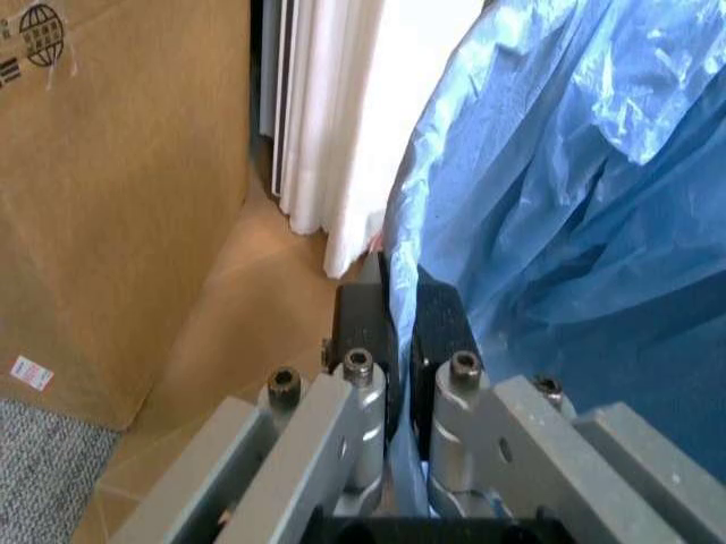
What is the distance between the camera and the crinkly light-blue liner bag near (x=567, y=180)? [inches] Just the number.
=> 7.6
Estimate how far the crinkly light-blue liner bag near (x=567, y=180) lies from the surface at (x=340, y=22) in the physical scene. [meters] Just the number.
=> 0.314
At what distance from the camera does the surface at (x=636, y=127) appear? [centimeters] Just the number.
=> 17.7
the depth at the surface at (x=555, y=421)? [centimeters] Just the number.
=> 6.8
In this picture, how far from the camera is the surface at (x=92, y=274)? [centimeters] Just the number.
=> 29.3
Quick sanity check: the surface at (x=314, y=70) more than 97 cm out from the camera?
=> no
